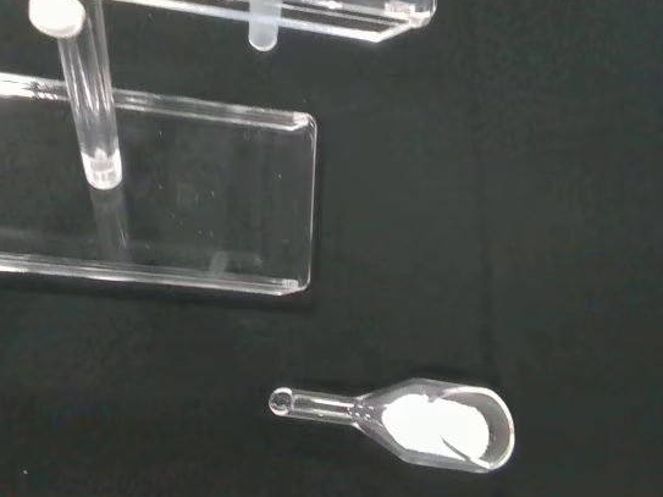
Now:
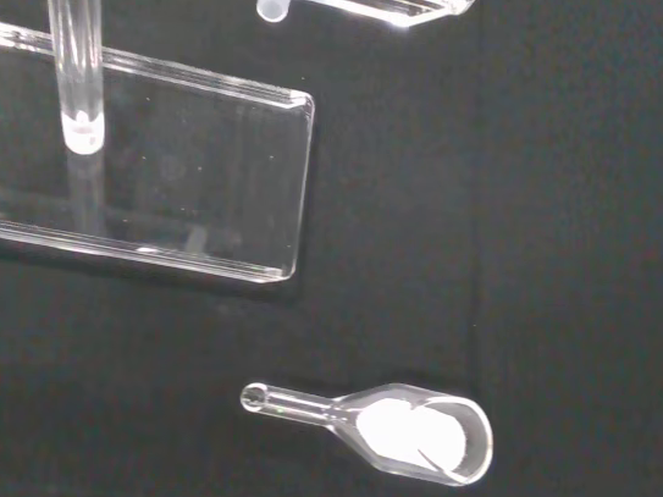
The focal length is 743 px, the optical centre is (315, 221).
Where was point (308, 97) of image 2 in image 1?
[310, 117]
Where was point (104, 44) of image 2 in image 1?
[114, 86]
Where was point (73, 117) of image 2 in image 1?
[92, 156]
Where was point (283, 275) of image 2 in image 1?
[300, 286]
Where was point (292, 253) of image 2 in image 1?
[306, 264]
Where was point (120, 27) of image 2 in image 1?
[129, 69]
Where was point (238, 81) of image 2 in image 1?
[243, 108]
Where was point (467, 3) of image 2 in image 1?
[427, 15]
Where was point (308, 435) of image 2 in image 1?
[335, 433]
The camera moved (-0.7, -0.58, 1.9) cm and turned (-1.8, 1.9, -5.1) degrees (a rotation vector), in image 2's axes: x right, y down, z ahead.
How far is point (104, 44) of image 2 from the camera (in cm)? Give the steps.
Match in image 1: (114, 86)
Lens distortion: small
Without the rotation = (114, 86) rotated by (1.8, -1.9, 5.1) degrees = (100, 42)
Parallax in x = 100 − 104 = -4 px, too small to triangulate
Depth ≈ 34.8 cm
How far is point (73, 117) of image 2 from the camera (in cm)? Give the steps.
Match in image 1: (92, 156)
Lens distortion: small
Without the rotation = (92, 156) rotated by (1.8, -1.9, 5.1) degrees = (72, 111)
Parallax in y = 111 − 117 = -6 px, too small to triangulate
Depth ≈ 29.4 cm
